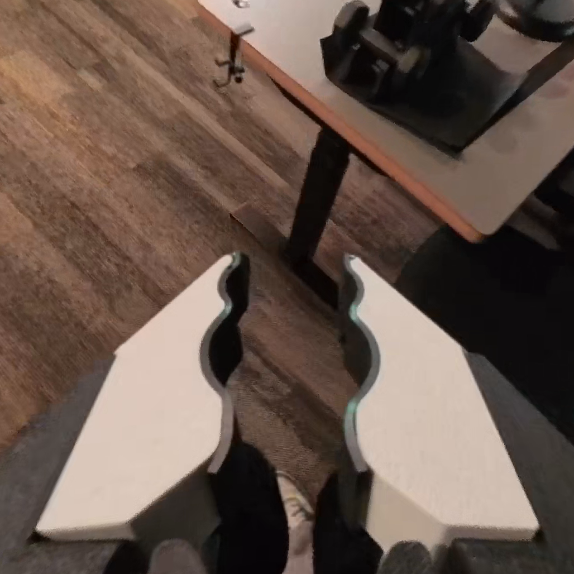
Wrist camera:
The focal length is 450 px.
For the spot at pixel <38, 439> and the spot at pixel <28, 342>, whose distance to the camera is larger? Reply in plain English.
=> In this photo, of the spot at pixel <38, 439> and the spot at pixel <28, 342>, the more distant one is the spot at pixel <28, 342>.
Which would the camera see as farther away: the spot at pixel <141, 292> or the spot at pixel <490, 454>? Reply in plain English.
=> Measured from the camera, the farther of the spot at pixel <141, 292> and the spot at pixel <490, 454> is the spot at pixel <141, 292>.
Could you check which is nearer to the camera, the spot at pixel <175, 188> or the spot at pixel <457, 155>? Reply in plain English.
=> In the depth comparison of the spot at pixel <175, 188> and the spot at pixel <457, 155>, the closer one is the spot at pixel <457, 155>.
